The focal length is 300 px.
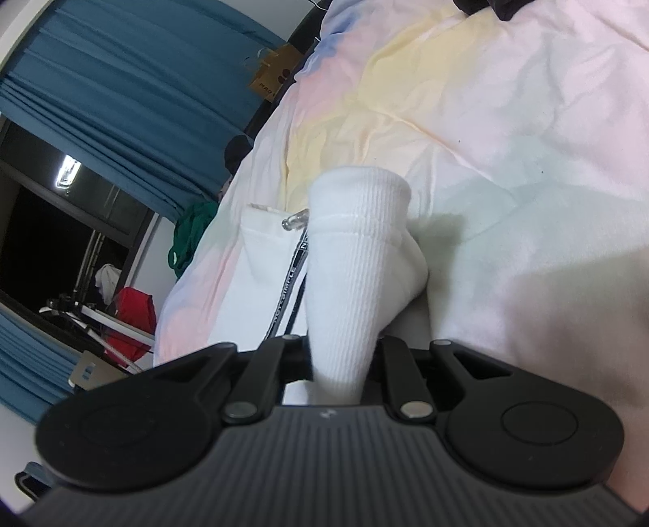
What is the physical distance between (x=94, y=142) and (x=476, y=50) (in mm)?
1868

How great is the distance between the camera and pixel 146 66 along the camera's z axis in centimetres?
131.3

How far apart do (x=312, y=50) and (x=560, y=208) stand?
1240 mm

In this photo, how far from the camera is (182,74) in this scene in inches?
56.75

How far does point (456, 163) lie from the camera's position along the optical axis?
16.6 cm

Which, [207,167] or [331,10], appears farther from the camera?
[207,167]

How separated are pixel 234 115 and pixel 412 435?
6.335 feet

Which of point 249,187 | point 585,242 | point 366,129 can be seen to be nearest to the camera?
point 585,242

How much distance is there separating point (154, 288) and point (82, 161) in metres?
0.901

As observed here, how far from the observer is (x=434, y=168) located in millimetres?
177

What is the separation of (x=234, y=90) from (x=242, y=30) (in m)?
0.486

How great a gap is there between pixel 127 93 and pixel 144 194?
2.137 ft

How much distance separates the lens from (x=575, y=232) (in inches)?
3.43

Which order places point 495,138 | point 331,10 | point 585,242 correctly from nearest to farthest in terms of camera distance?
1. point 585,242
2. point 495,138
3. point 331,10

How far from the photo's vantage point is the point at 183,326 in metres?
0.454

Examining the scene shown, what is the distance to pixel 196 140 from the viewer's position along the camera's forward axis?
1.576m

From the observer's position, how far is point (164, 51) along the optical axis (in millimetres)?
1344

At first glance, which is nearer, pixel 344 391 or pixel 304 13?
pixel 344 391

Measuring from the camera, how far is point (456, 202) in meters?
0.151

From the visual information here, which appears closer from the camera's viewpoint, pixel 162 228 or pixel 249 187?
pixel 249 187

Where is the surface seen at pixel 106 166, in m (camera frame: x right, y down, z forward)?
(-1.244, -0.485, 1.282)

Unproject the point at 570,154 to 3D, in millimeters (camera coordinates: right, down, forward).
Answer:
(109, -45, 99)

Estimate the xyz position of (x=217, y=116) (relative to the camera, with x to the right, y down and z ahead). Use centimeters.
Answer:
(-68.1, -82.5, 159.5)
